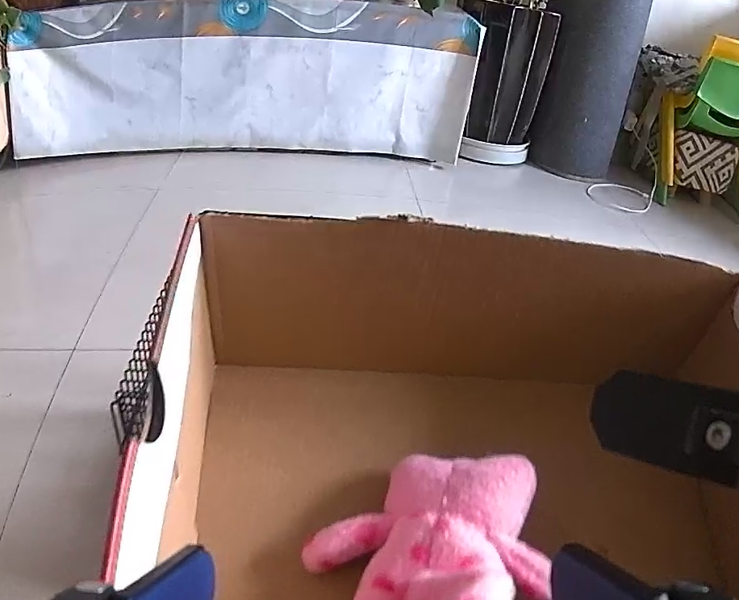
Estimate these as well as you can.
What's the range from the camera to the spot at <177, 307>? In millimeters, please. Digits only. 252
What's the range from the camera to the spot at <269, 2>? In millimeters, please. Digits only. 1302
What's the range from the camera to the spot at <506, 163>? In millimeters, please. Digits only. 1628
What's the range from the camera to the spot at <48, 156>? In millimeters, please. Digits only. 1396
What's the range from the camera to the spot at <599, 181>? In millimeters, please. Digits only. 1637
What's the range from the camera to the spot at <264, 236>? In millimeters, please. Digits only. 298
